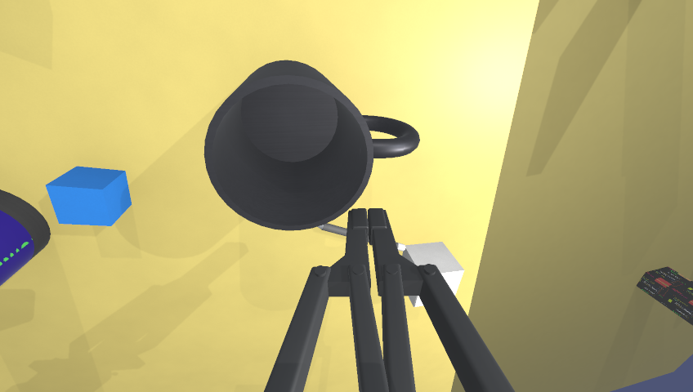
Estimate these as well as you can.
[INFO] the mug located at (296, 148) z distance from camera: 0.195 m.
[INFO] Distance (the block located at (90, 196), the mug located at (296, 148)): 0.128 m.
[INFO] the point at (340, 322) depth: 0.314 m.
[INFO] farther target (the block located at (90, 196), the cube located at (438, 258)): The cube.
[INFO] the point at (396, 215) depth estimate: 0.250 m.
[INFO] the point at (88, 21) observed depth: 0.142 m.
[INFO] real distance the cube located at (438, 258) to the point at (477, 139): 0.115 m.
